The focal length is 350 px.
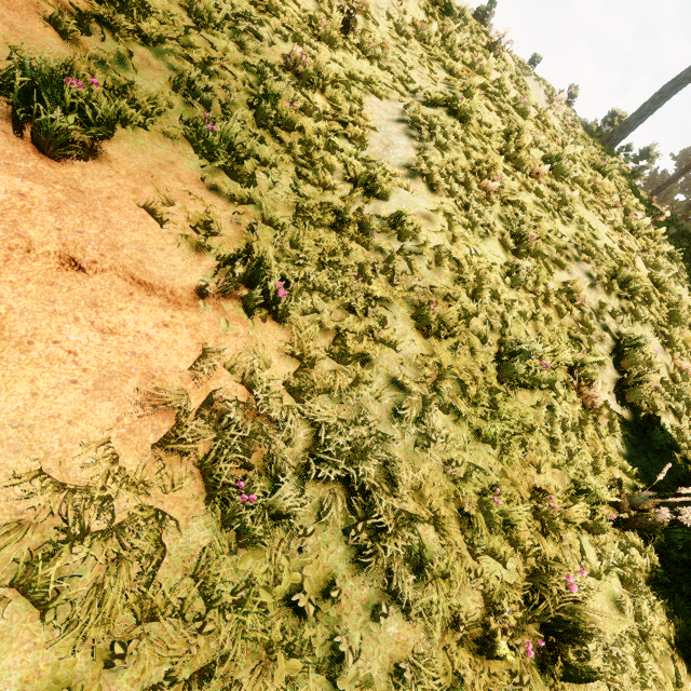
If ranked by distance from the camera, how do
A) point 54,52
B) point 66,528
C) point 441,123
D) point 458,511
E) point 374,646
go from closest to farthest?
1. point 66,528
2. point 374,646
3. point 458,511
4. point 54,52
5. point 441,123

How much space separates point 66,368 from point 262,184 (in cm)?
258

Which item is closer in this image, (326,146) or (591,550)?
(591,550)

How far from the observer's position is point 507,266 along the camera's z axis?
15.7ft

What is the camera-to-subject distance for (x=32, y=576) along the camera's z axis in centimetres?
152

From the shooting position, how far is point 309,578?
196 cm

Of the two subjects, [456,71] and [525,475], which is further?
[456,71]

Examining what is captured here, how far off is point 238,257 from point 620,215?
10.4m

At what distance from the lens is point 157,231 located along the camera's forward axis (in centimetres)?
273

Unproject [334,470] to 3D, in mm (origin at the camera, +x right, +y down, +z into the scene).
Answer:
(-75, 828, 2293)

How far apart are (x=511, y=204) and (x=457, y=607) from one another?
5.48 m

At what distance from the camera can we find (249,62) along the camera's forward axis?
4.26 m

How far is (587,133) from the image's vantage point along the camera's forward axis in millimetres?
17703

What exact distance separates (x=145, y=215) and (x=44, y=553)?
232 cm

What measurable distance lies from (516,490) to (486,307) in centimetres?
204

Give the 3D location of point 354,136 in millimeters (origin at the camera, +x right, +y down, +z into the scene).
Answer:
(127, -2891, 4781)

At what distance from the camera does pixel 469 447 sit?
111 inches

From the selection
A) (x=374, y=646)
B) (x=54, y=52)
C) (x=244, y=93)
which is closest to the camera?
(x=374, y=646)

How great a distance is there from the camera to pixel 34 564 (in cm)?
149

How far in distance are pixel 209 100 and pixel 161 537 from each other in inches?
167

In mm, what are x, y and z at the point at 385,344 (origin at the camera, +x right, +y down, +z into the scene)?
(354, -5, 3023)

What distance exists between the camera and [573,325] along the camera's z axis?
5094mm

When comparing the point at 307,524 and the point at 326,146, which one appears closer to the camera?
the point at 307,524
